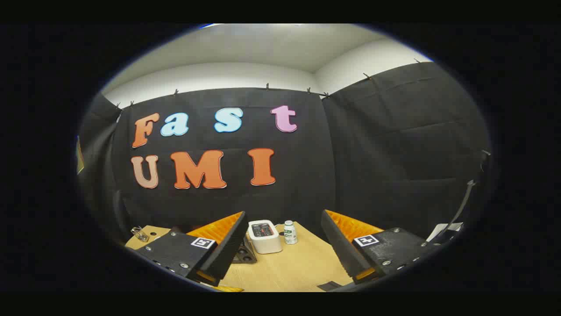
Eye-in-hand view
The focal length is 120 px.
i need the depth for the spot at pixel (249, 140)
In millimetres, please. 670 millimetres
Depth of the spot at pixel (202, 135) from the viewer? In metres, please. 0.611 metres
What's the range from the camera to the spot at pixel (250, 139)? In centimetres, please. 67.1 centimetres
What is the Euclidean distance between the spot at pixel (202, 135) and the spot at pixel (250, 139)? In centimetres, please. 32.7 centimetres
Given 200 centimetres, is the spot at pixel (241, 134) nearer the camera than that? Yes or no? Yes
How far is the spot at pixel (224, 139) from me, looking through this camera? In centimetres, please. 64.5 centimetres
